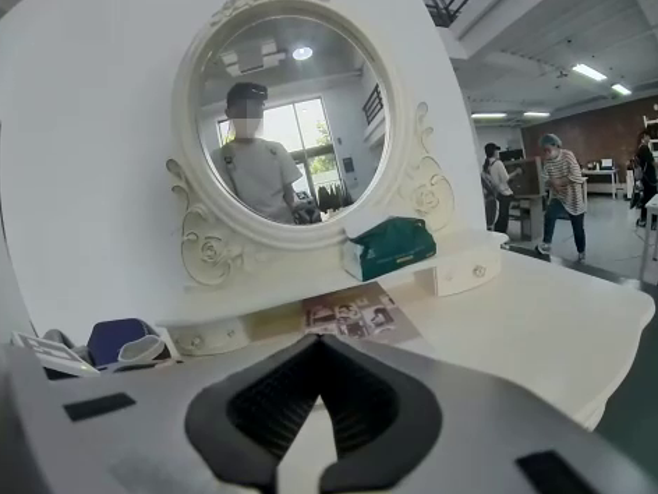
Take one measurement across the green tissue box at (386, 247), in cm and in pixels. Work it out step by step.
True size: about 8.3 cm
Edges: (378, 224), (395, 271)
Size in pixels = sqrt((395 - 378)^2 + (271 - 224)^2) = 50 px
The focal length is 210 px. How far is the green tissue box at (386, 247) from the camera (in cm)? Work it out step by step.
Distance = focal length * true size / size in pixels = 210 * 8.3 / 50 = 34.9 cm
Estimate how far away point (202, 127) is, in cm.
41.2
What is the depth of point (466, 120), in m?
0.47
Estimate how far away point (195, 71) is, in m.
0.38
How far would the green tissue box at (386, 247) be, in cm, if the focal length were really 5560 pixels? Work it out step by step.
Distance = focal length * true size / size in pixels = 5560 * 8.3 / 50 = 923.0 cm
